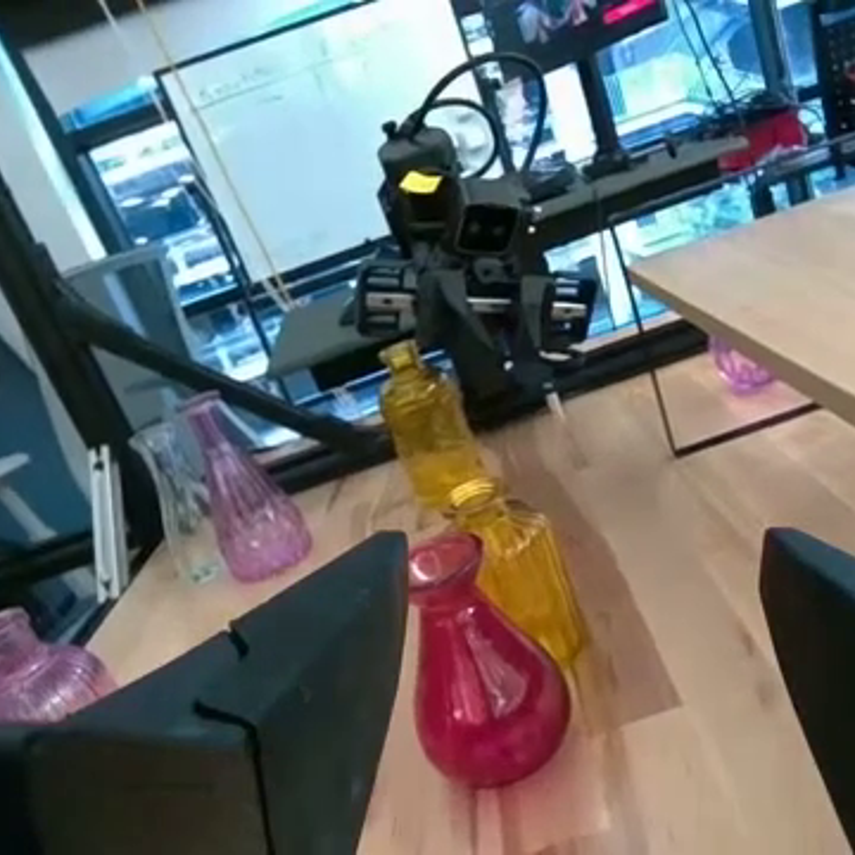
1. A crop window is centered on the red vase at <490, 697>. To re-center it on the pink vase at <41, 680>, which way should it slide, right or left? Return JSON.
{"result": "left"}
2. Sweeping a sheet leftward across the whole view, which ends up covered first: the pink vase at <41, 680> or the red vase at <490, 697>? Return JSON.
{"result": "the red vase"}
